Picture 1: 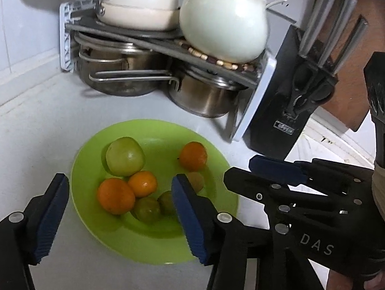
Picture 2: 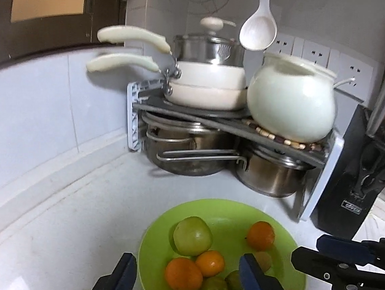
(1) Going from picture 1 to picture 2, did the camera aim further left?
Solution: yes
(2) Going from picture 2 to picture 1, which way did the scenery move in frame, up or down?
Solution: up
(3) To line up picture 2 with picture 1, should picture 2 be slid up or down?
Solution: up
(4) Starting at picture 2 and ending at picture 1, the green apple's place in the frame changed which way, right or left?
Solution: left
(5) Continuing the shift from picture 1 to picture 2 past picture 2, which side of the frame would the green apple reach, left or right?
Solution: right
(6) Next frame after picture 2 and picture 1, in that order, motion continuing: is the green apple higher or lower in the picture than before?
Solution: higher
